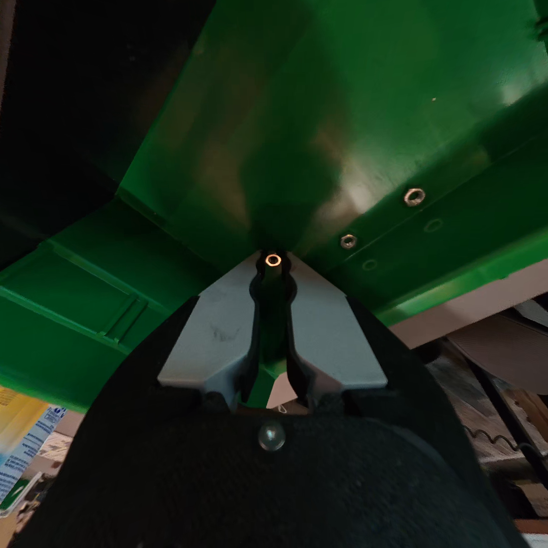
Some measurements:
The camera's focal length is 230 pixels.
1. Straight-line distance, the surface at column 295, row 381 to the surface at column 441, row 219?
10.8 centimetres
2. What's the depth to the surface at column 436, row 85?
9.7 centimetres
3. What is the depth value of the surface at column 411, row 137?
10.8 centimetres
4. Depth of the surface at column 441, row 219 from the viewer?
11.7 centimetres
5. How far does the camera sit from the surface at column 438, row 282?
10.2 centimetres
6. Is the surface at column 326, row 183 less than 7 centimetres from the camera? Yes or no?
no
